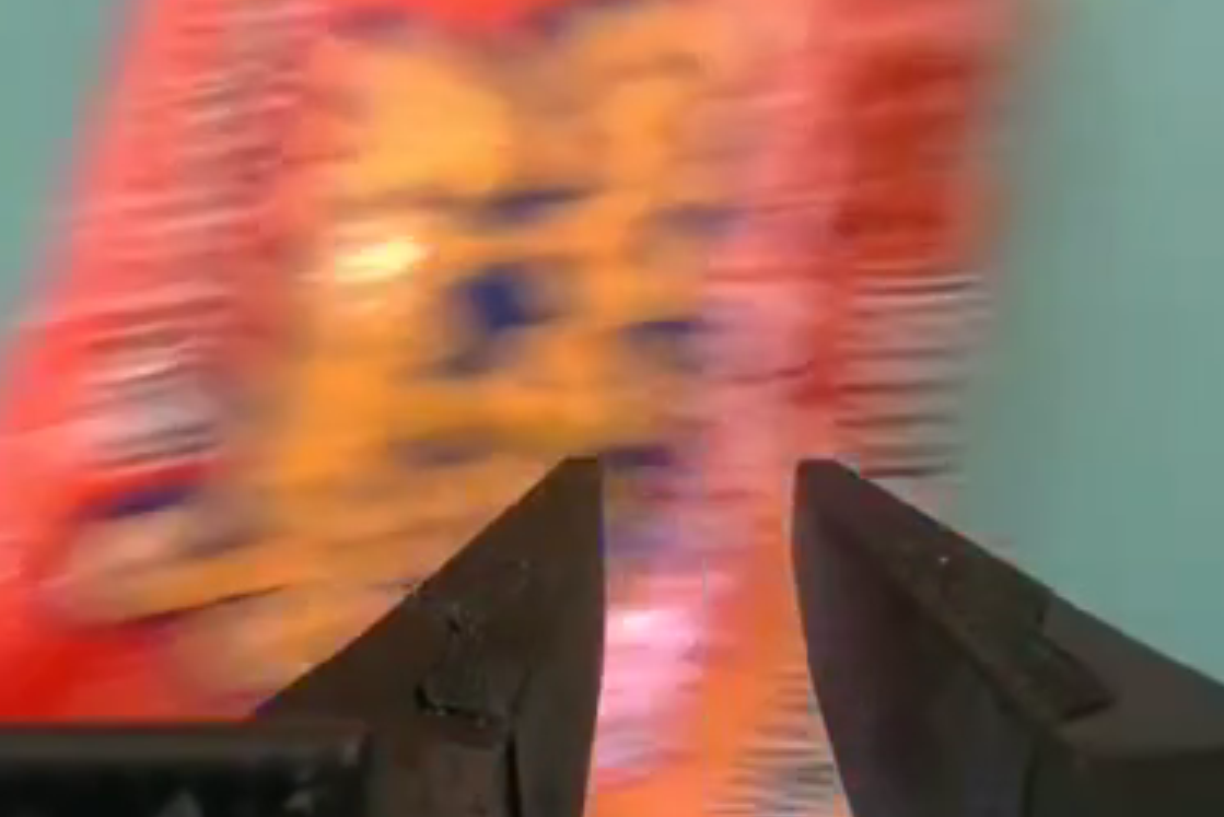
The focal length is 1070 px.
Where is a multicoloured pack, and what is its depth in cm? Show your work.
Location: (526, 195)
Edge pixels: (69, 196), (947, 375)
Size in pixels = sqrt((947 - 69)**2 + (375 - 196)**2) = 896 px
True size ~ 13.2 cm
Distance from the camera = focal length * true size / size in pixels = 1070 * 13.2 / 896 = 15.8 cm
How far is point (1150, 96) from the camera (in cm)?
17.8
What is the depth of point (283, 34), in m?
0.156
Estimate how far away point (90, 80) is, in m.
0.152
